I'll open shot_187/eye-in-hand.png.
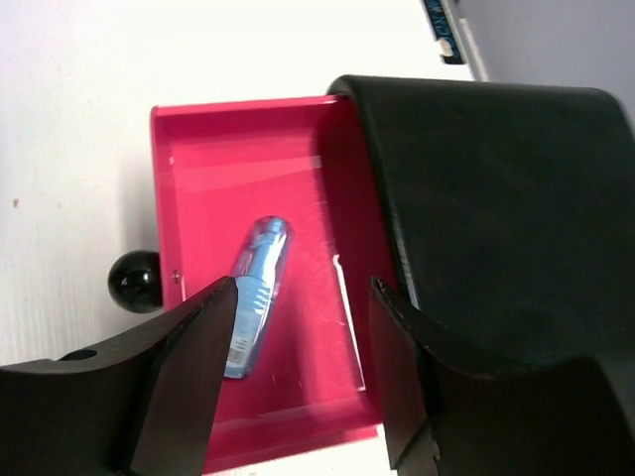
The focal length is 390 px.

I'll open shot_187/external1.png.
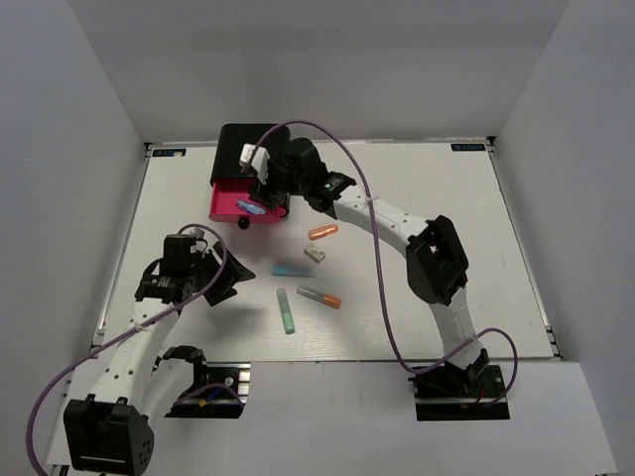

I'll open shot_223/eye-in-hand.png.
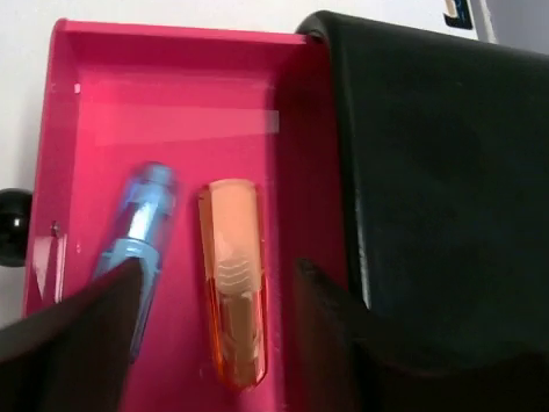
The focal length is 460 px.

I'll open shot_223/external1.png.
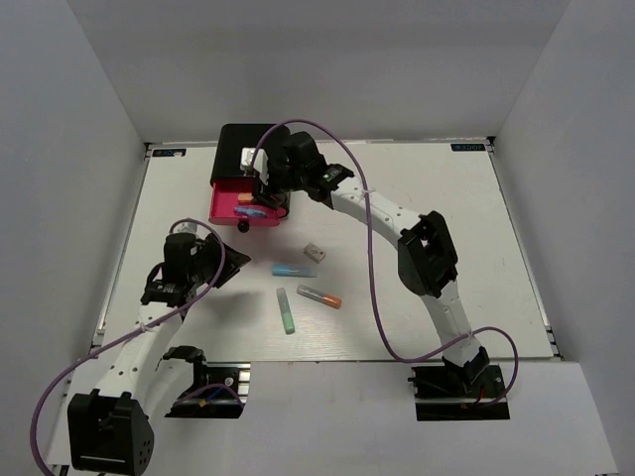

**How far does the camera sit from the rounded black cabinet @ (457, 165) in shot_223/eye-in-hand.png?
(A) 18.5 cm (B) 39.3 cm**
(A)

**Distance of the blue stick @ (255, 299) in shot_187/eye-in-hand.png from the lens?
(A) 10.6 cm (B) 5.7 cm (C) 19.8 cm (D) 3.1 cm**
(C)

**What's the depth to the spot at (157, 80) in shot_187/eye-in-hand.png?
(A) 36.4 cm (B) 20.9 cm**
(A)

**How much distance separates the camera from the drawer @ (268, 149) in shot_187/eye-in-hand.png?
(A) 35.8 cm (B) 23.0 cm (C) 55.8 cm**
(B)

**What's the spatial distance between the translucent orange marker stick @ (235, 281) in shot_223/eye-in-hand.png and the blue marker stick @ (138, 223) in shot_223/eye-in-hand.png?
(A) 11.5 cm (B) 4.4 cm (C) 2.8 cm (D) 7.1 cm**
(B)

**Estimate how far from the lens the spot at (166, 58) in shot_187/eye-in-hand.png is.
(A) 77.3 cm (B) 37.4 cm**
(B)

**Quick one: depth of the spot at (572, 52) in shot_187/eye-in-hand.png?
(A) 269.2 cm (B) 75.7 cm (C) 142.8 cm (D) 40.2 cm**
(D)

